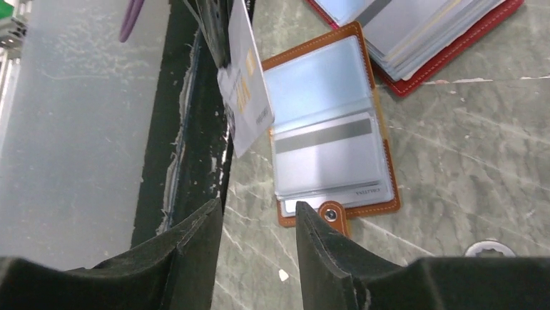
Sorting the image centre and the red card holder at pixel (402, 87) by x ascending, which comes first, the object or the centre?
the centre
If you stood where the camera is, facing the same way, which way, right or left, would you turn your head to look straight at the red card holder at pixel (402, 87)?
right
